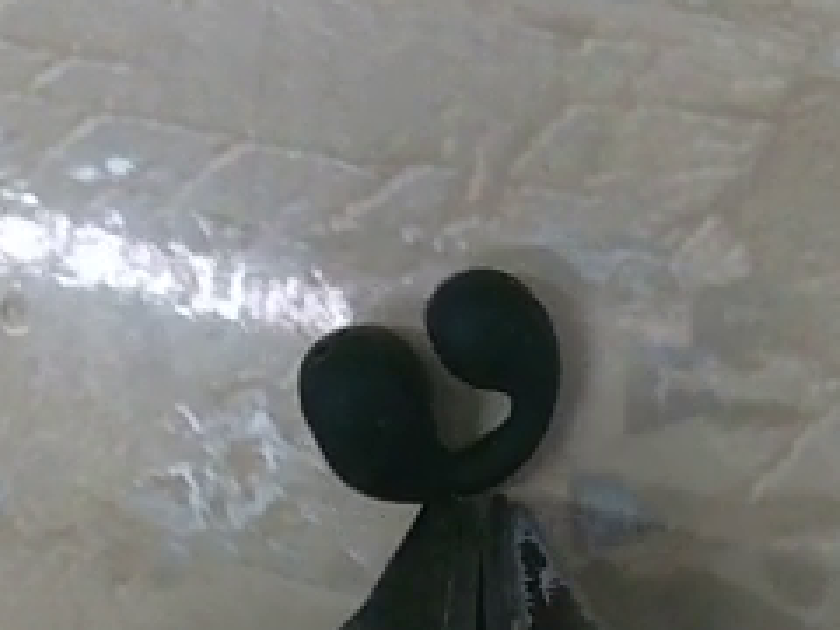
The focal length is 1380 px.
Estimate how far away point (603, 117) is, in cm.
13.9
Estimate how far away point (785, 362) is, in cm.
14.1
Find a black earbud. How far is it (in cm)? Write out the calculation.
Pixel: (365, 383)
Endpoints: (323, 453), (557, 343)
Size in pixels = sqrt((557 - 323)^2 + (453 - 343)^2) = 259 px
True size ≈ 2.8 cm
Depth = focal length * true size / size in pixels = 1380 * 2.8 / 259 = 14.9 cm
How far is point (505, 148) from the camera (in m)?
0.142
